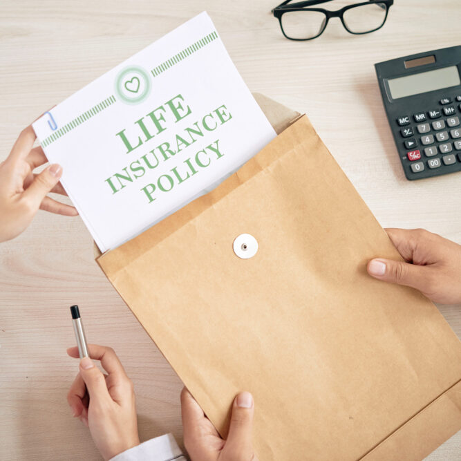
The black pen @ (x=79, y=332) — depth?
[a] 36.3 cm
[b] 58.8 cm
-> b
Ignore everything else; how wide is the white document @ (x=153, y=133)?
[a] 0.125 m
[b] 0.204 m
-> b
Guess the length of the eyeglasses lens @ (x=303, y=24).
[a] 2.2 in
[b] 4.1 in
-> a
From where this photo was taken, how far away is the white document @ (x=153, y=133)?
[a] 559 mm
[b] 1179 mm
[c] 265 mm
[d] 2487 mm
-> a
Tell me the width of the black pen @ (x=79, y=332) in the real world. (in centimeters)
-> 1.0 cm
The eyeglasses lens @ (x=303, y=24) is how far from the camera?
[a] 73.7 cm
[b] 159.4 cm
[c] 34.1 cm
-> a
